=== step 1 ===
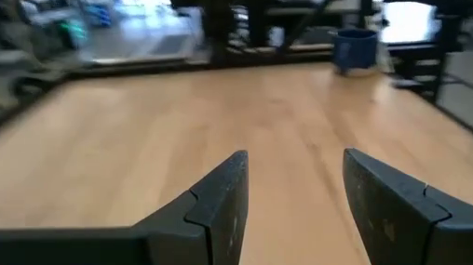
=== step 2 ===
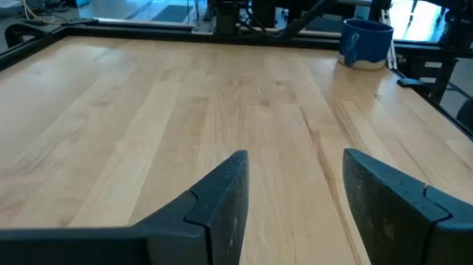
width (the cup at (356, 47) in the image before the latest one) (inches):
3.4
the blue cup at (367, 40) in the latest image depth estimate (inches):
23.5
